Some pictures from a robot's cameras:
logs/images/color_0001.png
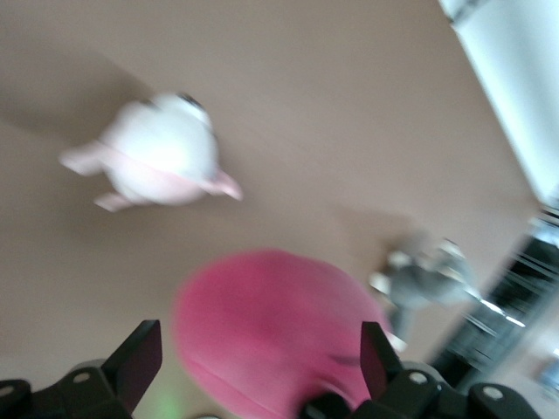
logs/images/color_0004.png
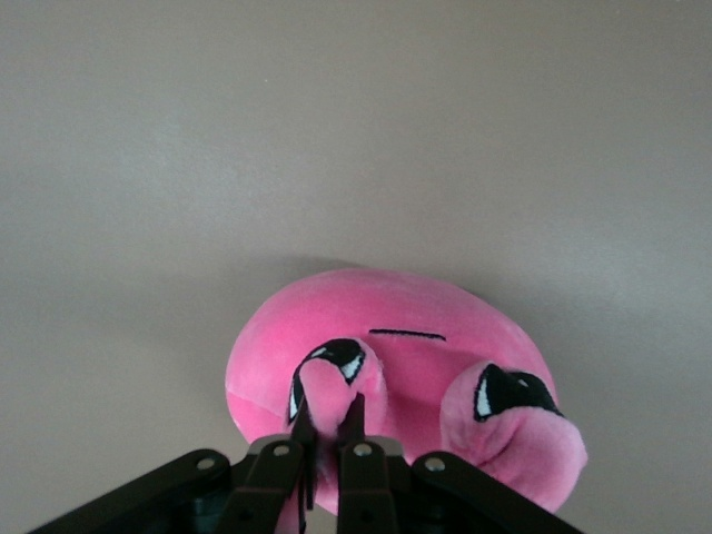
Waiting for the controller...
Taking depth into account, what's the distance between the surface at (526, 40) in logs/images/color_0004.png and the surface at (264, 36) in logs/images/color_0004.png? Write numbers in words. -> nineteen centimetres
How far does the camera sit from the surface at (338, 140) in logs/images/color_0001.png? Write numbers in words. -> sixty centimetres
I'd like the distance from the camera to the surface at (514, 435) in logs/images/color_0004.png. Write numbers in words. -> fifteen centimetres
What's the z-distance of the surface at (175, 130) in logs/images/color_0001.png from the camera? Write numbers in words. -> thirty-two centimetres
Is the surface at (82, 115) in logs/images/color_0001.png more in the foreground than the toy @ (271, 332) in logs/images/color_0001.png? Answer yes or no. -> no
